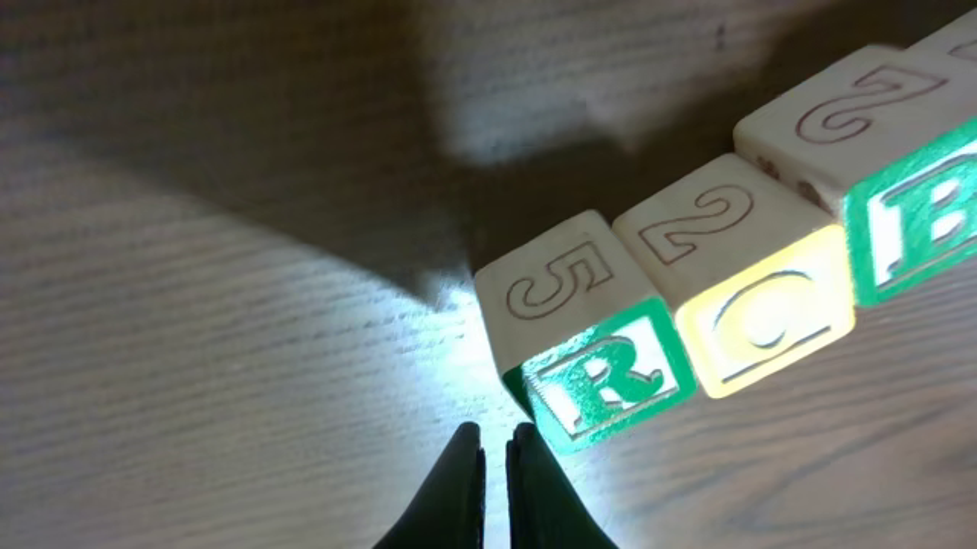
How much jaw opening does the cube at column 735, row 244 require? About 2.9 cm, judging by the image.
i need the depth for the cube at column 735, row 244 About 8.3 cm.
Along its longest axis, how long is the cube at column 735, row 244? About 4.0 cm, I think.
